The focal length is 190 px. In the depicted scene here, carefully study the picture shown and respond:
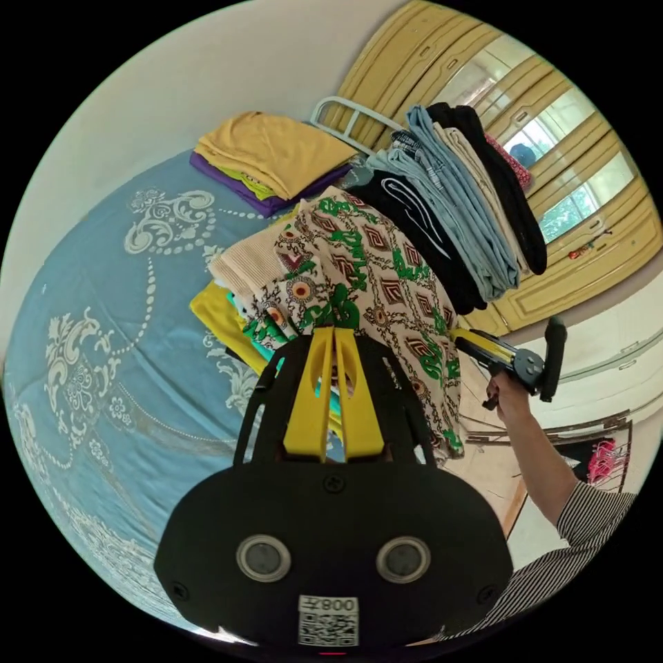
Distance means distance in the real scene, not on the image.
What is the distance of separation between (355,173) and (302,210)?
0.591m

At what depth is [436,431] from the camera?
21.7 cm

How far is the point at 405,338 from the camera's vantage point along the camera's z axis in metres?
0.262

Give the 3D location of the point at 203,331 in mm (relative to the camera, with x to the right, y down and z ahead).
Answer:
(-255, -13, 327)

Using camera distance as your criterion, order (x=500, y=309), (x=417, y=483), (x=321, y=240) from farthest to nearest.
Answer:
(x=500, y=309) → (x=321, y=240) → (x=417, y=483)

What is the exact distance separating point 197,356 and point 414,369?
372mm

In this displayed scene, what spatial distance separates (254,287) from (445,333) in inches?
12.85

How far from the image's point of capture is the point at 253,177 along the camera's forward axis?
16.09 inches

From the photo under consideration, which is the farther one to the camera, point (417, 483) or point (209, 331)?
point (209, 331)

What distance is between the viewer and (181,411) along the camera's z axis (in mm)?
271

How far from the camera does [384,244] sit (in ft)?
1.023

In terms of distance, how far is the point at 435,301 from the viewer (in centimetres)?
34.4

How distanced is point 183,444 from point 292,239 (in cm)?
38.3

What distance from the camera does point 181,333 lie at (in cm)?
31.0

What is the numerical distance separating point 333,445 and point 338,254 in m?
0.335

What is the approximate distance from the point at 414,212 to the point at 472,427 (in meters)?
1.854

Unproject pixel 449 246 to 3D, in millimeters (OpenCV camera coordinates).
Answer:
(277, -219, 387)

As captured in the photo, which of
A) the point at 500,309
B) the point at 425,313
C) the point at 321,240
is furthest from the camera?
the point at 500,309

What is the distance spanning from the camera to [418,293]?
1.053 feet

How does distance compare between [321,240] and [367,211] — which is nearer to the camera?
[321,240]

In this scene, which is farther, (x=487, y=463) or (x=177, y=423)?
(x=487, y=463)

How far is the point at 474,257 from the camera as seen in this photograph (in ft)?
1.198

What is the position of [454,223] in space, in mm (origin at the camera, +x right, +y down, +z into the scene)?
(273, -259, 341)
